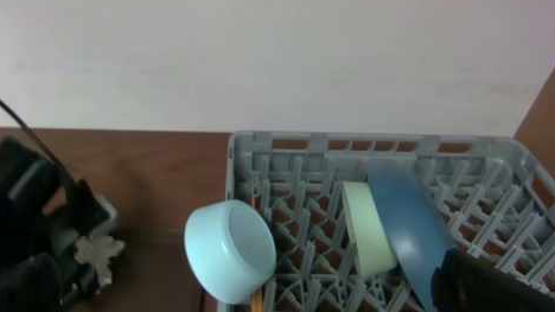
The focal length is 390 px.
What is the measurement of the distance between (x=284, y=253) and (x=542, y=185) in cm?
41.3

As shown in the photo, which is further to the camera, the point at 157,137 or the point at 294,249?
the point at 157,137

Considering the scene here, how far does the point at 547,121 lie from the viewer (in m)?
0.74

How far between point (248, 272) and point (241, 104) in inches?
16.03

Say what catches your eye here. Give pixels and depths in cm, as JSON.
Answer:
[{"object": "white bowl", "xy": [229, 247], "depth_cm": 39.8}, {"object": "tissue", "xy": [97, 252], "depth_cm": 44.8}, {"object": "rack", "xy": [400, 152], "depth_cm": 68.0}]

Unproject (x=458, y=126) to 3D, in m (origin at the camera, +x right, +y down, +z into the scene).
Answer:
(0.361, -0.060, 0.807)

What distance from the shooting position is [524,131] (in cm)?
80.1

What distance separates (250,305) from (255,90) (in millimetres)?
386

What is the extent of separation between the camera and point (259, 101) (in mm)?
742

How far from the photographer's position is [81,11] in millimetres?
604

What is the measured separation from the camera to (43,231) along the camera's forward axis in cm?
37.5

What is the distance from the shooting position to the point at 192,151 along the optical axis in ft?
2.41

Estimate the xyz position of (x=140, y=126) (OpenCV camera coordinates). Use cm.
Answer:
(-28.1, -6.1, 76.4)

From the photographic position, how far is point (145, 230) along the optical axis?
1.933 ft

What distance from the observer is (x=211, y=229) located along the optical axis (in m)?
0.41

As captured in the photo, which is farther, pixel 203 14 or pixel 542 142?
pixel 542 142

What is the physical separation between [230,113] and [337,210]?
0.920 ft

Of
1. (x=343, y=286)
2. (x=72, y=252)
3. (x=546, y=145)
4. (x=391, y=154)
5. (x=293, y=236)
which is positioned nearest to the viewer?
(x=72, y=252)
